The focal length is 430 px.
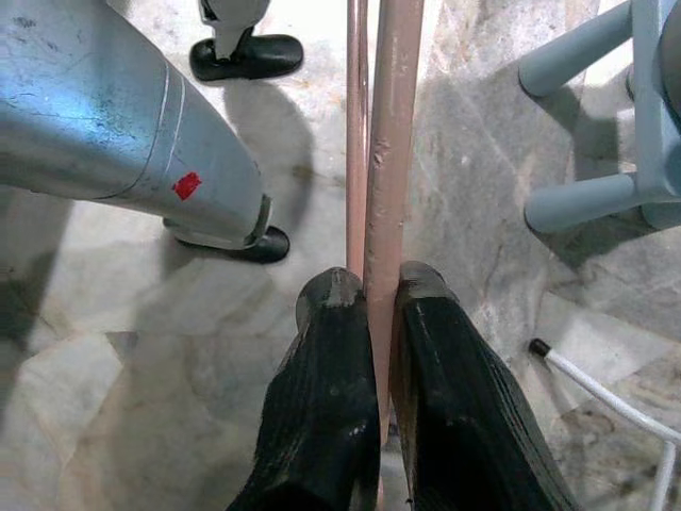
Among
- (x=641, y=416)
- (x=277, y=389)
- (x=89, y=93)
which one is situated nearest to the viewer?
(x=277, y=389)

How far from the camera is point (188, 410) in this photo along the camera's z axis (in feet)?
2.411

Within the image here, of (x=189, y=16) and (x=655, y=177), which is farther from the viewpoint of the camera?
(x=189, y=16)

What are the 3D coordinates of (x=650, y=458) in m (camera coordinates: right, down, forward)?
(0.608, 0.403, 0.838)

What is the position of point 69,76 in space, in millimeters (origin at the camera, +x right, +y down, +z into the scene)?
(-102, -66, 161)

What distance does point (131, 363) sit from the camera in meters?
0.724

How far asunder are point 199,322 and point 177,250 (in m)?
0.126

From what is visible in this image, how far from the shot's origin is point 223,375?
734 mm

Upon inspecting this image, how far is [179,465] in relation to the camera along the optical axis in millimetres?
739

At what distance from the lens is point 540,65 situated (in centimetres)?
74.7

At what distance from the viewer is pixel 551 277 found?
80.6 centimetres

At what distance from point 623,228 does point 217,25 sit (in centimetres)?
79.8

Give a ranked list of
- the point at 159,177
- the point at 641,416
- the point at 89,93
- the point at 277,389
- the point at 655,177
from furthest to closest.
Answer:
the point at 641,416, the point at 655,177, the point at 159,177, the point at 89,93, the point at 277,389

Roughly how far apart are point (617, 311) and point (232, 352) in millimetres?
729

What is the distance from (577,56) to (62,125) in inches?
29.72

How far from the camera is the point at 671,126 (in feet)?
1.717

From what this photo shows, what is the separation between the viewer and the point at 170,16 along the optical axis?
0.728m

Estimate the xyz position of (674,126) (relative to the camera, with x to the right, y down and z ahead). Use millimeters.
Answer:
(410, -155, 523)

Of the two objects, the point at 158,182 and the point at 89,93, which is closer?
the point at 89,93

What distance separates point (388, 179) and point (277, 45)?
28.42 inches

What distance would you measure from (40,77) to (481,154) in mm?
738

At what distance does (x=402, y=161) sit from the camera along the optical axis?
0.080m
